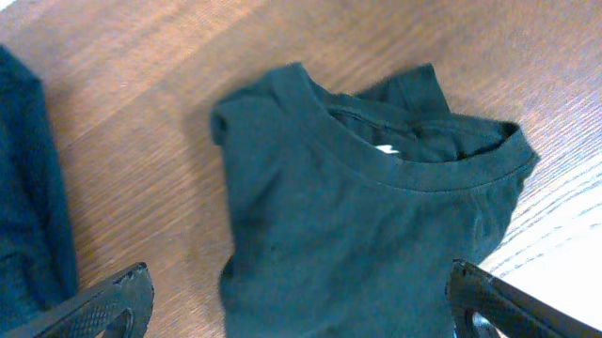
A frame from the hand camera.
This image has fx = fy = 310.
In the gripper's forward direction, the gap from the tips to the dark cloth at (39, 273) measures 7 centimetres.
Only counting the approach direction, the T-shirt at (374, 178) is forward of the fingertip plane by 9 centimetres.
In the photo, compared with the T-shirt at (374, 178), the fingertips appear lower.
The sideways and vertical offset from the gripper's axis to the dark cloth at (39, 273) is 17 centimetres to the left and 7 centimetres down.
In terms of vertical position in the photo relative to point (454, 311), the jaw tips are further up.
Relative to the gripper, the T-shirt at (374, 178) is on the right.
